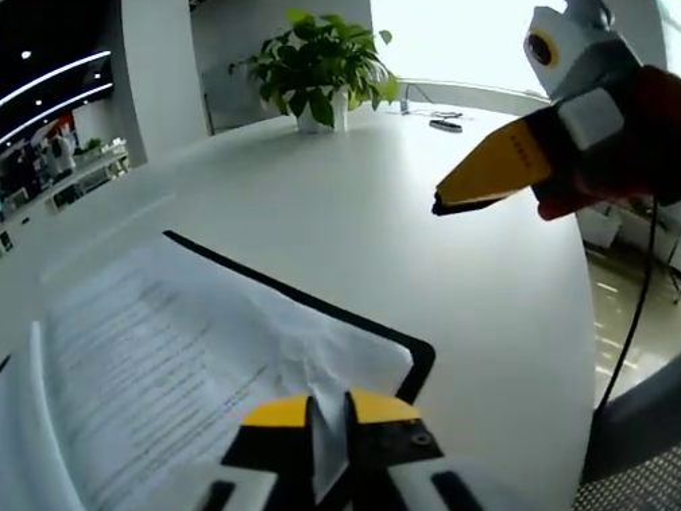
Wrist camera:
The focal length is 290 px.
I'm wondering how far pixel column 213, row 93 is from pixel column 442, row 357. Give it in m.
3.851 metres
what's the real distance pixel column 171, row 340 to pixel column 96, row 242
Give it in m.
0.319 metres
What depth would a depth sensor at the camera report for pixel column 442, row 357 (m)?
0.139 metres
